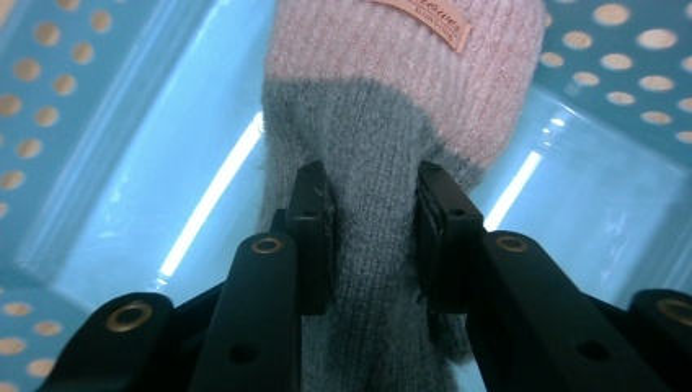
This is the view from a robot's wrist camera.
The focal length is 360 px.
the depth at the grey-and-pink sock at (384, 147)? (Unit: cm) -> 9.3 cm, roughly.
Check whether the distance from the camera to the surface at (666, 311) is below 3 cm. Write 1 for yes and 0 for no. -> 0
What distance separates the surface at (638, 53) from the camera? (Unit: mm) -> The surface at (638, 53) sits about 114 mm away.
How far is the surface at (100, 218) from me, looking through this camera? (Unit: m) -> 0.167 m.
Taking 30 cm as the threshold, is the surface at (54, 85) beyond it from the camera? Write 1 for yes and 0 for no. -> 0
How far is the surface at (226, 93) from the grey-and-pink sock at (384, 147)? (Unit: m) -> The distance is about 0.105 m.
